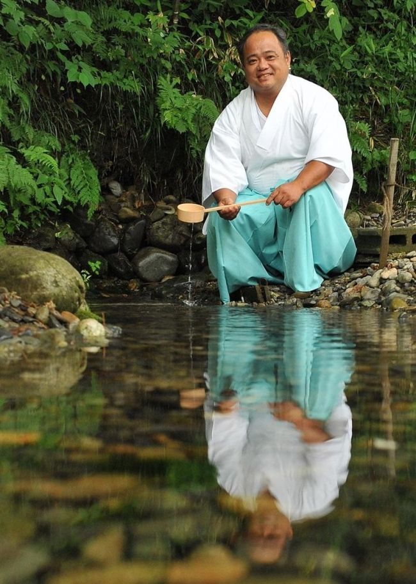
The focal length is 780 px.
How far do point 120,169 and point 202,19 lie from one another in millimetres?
1662

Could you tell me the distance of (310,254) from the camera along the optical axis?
5277mm

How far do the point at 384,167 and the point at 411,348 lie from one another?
5299mm

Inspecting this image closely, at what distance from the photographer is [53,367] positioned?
2.13m

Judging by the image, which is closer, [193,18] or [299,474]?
[299,474]

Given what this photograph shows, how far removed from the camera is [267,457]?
1.21 metres

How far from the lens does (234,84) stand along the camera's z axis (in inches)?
296

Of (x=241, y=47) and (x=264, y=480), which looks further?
(x=241, y=47)

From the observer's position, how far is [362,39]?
7562 mm

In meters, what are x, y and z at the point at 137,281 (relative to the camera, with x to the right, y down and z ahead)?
(-0.61, -0.09, 6.80)

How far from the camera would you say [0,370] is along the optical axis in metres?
2.04

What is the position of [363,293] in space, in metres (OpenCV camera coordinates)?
(0.99, 0.01, 5.02)

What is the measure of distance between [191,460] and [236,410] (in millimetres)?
406

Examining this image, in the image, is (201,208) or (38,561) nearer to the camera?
(38,561)

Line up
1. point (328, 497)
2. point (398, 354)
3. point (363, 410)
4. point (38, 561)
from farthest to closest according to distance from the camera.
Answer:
point (398, 354) > point (363, 410) > point (328, 497) > point (38, 561)

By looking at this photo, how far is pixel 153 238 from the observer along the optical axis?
275 inches

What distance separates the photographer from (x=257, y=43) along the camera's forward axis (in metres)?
5.23

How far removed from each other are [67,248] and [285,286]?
2163 millimetres

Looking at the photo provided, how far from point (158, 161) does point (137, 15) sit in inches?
52.4

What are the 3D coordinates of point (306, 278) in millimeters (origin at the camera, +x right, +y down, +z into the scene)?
(654, -89, 5219)

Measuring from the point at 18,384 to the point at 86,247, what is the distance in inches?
203

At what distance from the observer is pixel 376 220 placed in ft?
23.9

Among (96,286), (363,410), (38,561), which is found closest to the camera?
(38,561)
